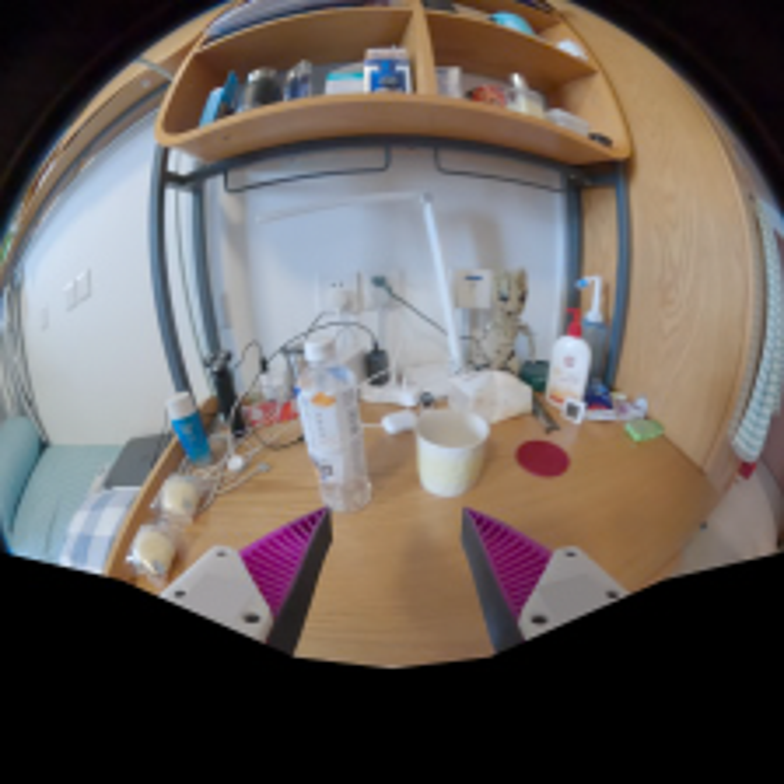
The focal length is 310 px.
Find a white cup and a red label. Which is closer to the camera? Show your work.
White cup: at (449, 453), depth ≈ 36.3 cm
Red label: at (568, 362), depth ≈ 54.2 cm
Comparison: 36.3 < 54.2
Closer to the camera: white cup
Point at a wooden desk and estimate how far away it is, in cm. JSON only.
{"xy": [393, 579], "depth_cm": 29.2}
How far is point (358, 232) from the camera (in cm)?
57.5
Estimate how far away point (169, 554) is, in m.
0.267
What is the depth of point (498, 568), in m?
0.089
